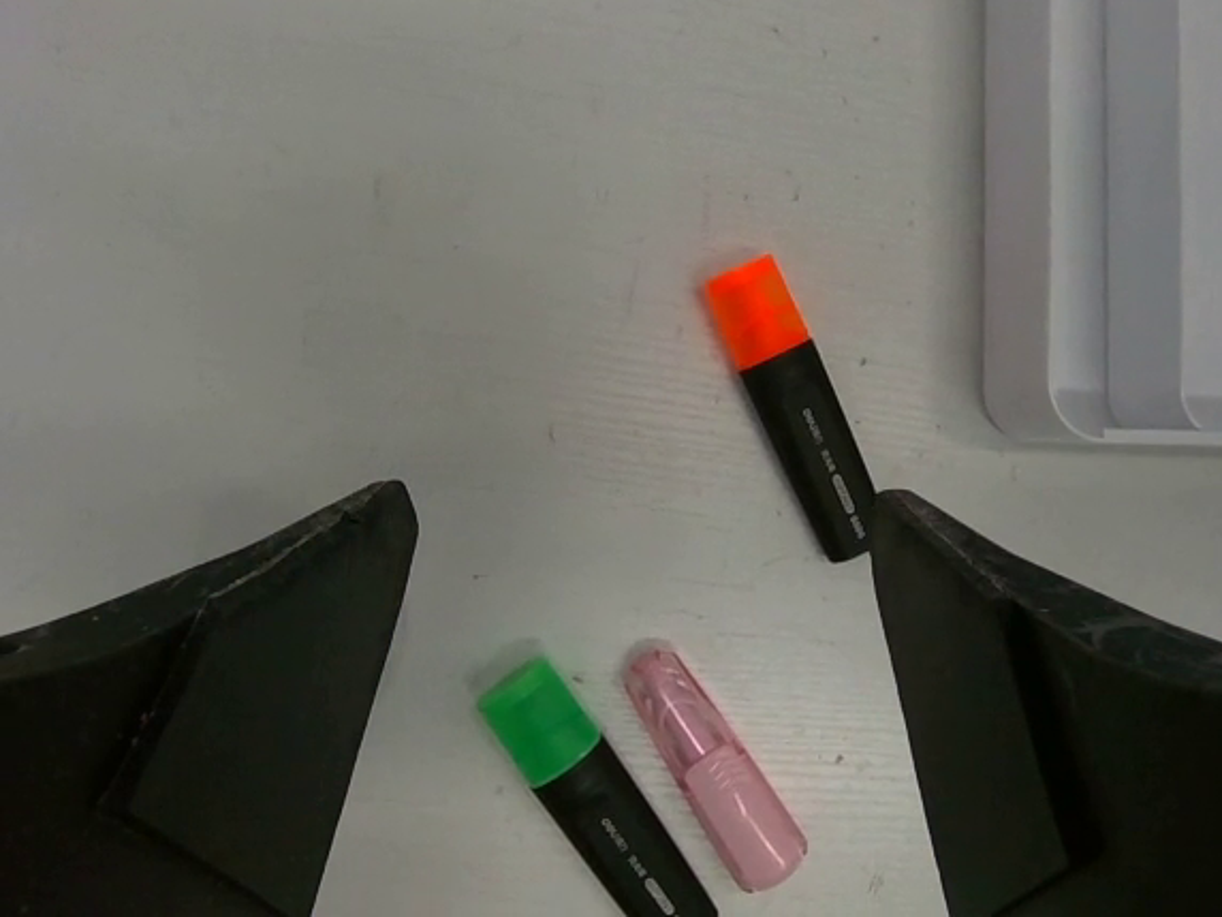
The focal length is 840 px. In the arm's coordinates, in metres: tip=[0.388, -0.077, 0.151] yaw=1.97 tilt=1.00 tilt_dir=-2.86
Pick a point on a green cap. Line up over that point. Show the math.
Green cap: at (547, 734)
Where the gripper would land: (585, 504)
Offset right in the image ≈ -0.012 m
Offset up in the image ≈ -0.071 m
Image right, in the arm's axes = (cos(yaw), sin(yaw)) = (cos(1.97), sin(1.97)) = (-0.389, 0.921)
Image up, in the arm's axes = (-sin(yaw), cos(yaw)) = (-0.921, -0.389)
Move = offset right * image right + offset up * image up = -0.012 * (-0.389, 0.921) + (-0.071) * (-0.921, -0.389) = (0.070, 0.017) m
Goal = tip + move = (0.388, -0.077) + (0.070, 0.017) = (0.458, -0.060) m
Length of the move = sqrt(0.070^2 + 0.017^2) = 0.072 m
Lined up before the move (within 0.02 m)? 0.072 >= 0.02, so no
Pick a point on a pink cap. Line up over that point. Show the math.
Pink cap: at (753, 830)
Where the gripper would land: (585, 504)
Offset right in the image ≈ 0.054 m
Offset up in the image ≈ -0.104 m
Image right, in the arm's axes = (cos(yaw), sin(yaw)) = (cos(1.97), sin(1.97)) = (-0.389, 0.921)
Image up, in the arm's axes = (-sin(yaw), cos(yaw)) = (-0.921, -0.389)
Move = offset right * image right + offset up * image up = 0.054 * (-0.389, 0.921) + (-0.104) * (-0.921, -0.389) = (0.075, 0.090) m
Goal = tip + move = (0.388, -0.077) + (0.075, 0.090) = (0.463, 0.013) m
Length of the move = sqrt(0.075^2 + 0.090^2) = 0.117 m
Lined up before the move (within 0.02 m)? 0.117 >= 0.02, so no
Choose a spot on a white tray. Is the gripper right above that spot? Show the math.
White tray: at (1180, 41)
Where the gripper would land: (585, 504)
Offset right in the image ≈ 0.221 m
Offset up in the image ≈ 0.173 m
Image right, in the arm's axes = (cos(yaw), sin(yaw)) = (cos(1.97), sin(1.97)) = (-0.389, 0.921)
Image up, in the arm's axes = (-sin(yaw), cos(yaw)) = (-0.921, -0.389)
Move = offset right * image right + offset up * image up = 0.221 * (-0.389, 0.921) + 0.173 * (-0.921, -0.389) = (-0.245, 0.136) m
Goal = tip + move = (0.388, -0.077) + (-0.245, 0.136) = (0.143, 0.059) m
Length of the move = sqrt((-0.245)^2 + 0.136^2) = 0.280 m
Lined up (within 0.02 m)? 0.280 >= 0.02, so no
